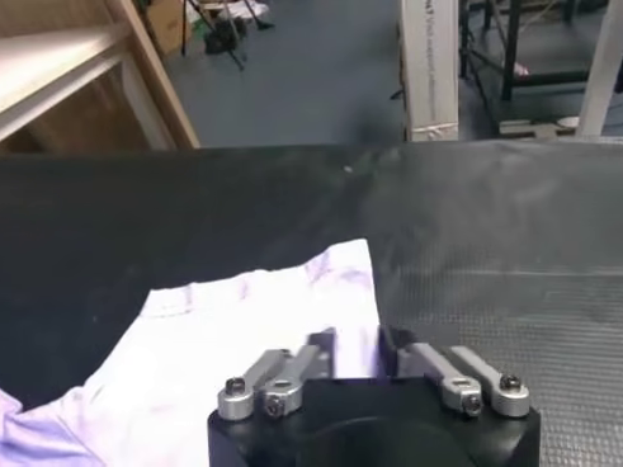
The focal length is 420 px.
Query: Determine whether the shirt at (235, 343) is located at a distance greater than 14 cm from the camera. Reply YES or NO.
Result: YES
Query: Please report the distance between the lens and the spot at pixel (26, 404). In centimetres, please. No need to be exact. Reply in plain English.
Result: The spot at pixel (26, 404) sits about 25 cm away.
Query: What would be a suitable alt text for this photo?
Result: A robot gripper reaches over a dark surface with a pale piece of fabric lying on it, with a cluttered grey floor beyond.
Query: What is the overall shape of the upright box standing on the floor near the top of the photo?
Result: It is a tall, narrow rectangular box.
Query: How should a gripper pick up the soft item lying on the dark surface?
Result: Pinch an edge and lift gently.
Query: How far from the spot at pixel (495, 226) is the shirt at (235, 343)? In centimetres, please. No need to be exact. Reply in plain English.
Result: Around 18 cm, point to point.
